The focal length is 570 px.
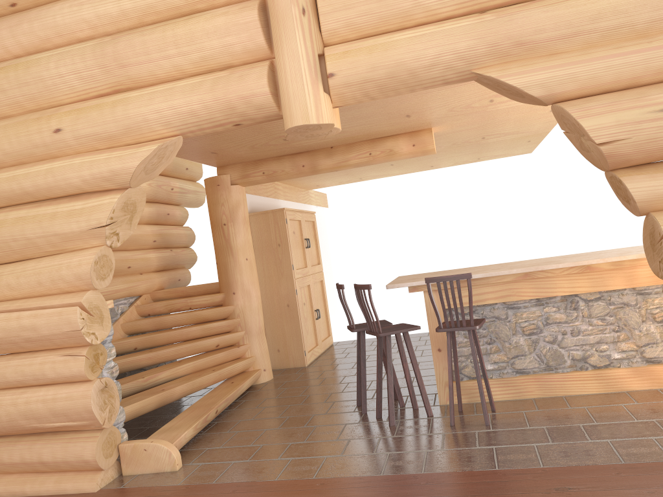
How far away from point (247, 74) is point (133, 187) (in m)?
1.35

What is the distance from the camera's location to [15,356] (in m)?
4.92

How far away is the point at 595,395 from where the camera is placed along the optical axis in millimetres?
5329

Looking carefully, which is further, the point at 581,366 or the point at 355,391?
the point at 355,391

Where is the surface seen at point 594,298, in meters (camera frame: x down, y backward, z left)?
(0.47, -5.40, -2.48)

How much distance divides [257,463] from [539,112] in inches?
212

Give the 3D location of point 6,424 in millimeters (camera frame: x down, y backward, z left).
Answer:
(1491, -4852, 2744)

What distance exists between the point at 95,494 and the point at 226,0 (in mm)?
4051

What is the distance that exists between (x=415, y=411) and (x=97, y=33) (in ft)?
14.6

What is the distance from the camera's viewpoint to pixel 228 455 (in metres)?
5.08

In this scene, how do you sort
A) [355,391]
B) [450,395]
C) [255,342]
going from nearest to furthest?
1. [450,395]
2. [355,391]
3. [255,342]

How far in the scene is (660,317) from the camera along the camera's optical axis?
5.27 meters

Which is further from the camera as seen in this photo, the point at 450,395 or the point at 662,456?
the point at 450,395

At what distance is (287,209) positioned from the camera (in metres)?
8.71

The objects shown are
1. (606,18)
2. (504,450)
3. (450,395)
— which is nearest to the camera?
(606,18)

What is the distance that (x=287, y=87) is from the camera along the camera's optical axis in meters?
4.15

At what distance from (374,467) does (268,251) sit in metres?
4.81

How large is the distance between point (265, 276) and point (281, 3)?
5.10m

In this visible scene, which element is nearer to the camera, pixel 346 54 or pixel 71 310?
pixel 346 54

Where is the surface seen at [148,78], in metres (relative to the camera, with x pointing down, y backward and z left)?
(-1.36, -4.59, 1.46)

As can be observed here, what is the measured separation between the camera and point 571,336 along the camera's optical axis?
216 inches

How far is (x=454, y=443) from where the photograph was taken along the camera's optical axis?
4.61m

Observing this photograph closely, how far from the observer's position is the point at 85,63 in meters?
4.60
